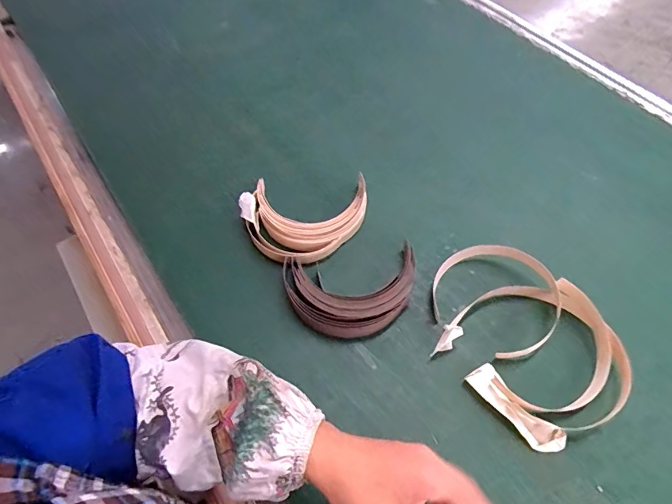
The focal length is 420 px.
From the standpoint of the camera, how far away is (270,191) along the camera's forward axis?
65.6 centimetres

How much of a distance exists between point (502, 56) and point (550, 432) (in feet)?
2.190

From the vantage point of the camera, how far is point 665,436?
0.439m

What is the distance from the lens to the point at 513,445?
1.456ft

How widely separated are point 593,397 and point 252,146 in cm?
60.3

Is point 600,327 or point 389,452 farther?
point 600,327

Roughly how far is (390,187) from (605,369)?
369mm

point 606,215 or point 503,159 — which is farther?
point 503,159

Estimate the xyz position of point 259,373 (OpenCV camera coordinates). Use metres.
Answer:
(-0.059, 0.093, 0.320)

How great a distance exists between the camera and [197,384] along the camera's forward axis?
13.09 inches

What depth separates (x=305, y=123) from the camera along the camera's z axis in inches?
28.56

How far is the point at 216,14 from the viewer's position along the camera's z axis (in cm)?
77.0

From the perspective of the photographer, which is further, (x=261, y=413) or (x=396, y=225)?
(x=396, y=225)

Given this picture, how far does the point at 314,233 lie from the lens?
1.859 ft

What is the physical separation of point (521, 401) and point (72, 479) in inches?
16.32

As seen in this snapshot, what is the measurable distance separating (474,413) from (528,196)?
0.335 meters

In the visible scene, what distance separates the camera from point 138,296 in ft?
1.779

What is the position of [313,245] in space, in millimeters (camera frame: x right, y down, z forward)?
(-30, -8, 554)

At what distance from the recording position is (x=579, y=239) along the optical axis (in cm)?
58.0

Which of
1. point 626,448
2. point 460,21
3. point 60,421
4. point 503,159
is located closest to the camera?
point 60,421

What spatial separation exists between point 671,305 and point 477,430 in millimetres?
309

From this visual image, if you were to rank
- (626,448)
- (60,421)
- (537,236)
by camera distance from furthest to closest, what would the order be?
(537,236) → (626,448) → (60,421)

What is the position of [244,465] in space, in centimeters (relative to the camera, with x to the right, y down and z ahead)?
(-6.2, 14.6, 28.5)
